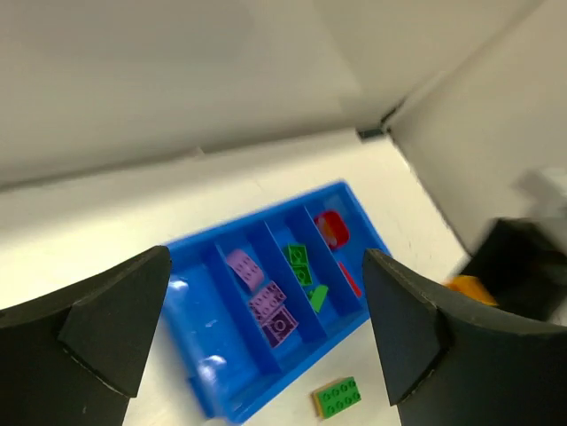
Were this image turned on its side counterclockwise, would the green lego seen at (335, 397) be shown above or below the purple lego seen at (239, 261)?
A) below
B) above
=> B) above
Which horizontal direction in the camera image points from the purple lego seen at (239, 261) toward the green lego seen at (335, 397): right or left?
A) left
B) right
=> B) right
